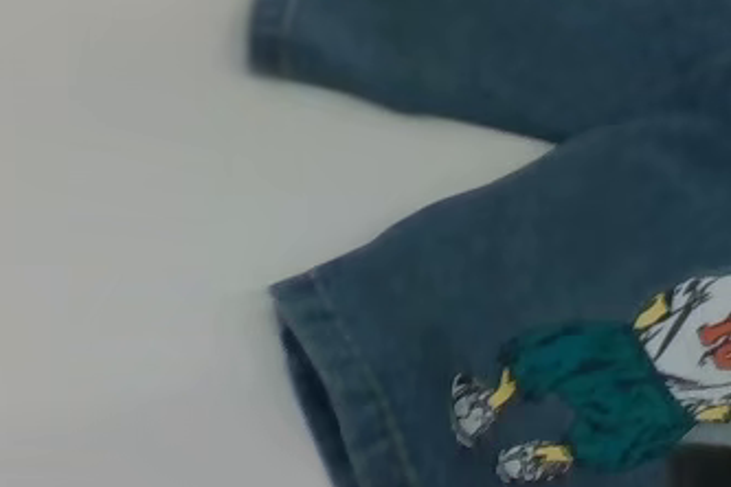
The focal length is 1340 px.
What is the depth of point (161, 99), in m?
0.571
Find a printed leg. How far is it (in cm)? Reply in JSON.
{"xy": [530, 461], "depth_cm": 46.8}
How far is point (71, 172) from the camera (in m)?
0.543
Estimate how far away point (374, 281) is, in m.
0.508
